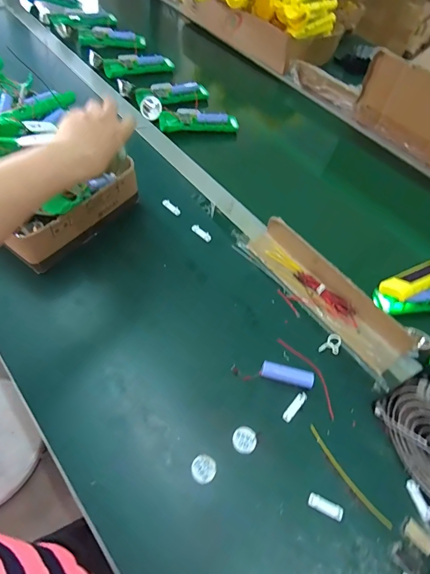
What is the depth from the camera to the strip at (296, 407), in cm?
45.2
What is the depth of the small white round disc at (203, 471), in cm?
40.9
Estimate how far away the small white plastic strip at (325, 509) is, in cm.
39.5
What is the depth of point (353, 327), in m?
0.514
